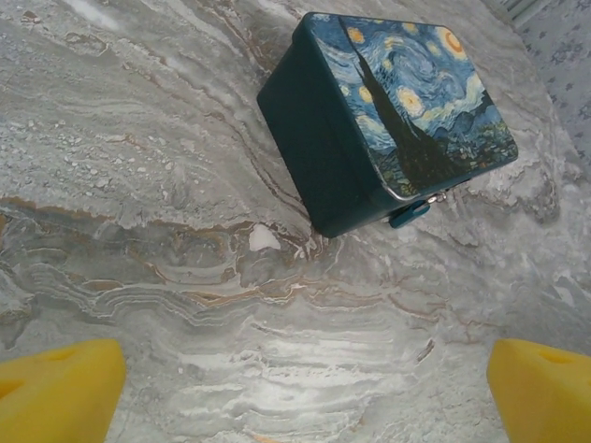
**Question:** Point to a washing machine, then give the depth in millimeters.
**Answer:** washing machine not found

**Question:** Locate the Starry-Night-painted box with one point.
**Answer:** (389,109)

